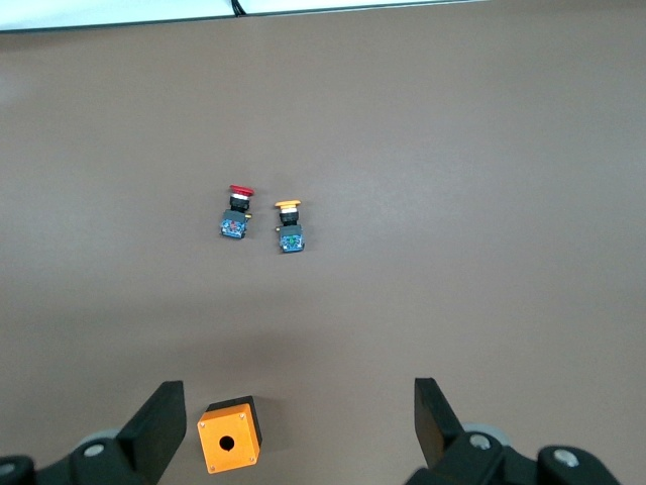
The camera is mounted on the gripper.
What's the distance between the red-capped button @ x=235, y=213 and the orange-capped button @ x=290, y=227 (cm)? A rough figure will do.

Somewhere around 8 cm.

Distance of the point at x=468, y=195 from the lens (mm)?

It's 621 mm away.

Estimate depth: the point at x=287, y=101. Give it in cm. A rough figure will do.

Around 61 cm.

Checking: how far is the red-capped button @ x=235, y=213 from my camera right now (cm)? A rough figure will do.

Roughly 59 cm from the viewpoint.

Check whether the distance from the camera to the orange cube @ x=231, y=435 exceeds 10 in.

yes

